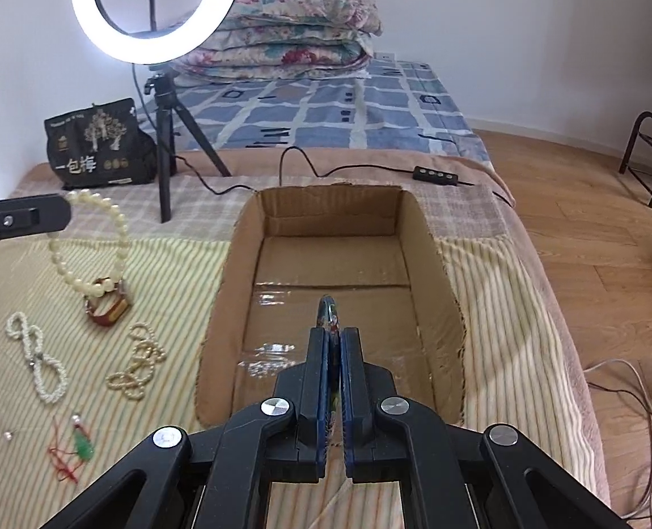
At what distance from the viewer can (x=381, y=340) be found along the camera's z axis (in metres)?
0.288

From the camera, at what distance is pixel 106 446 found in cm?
21.5

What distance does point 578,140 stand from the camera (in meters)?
1.402

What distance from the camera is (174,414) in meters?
0.242

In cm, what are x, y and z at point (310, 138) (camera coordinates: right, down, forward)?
(-3.1, -24.5, 64.9)

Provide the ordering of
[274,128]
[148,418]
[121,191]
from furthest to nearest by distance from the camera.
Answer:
[274,128]
[121,191]
[148,418]

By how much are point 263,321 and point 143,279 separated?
159 mm

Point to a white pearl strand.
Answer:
[38,362]

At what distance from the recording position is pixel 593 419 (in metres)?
0.222

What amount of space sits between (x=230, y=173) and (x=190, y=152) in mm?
136

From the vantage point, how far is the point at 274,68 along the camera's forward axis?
3.310 ft

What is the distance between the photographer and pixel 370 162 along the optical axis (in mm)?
529

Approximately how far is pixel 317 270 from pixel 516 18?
157.0 centimetres

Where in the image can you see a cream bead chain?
(137, 370)

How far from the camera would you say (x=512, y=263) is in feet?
1.127

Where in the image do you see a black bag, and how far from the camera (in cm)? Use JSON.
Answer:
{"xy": [100, 146], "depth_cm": 47.5}

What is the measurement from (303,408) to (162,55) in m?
0.436

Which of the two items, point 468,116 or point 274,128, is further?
point 468,116

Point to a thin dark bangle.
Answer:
(327,311)

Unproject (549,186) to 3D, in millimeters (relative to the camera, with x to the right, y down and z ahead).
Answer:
(857, -290, 1116)

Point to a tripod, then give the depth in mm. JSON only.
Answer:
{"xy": [160, 138], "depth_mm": 408}

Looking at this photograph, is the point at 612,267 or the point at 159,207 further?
the point at 612,267
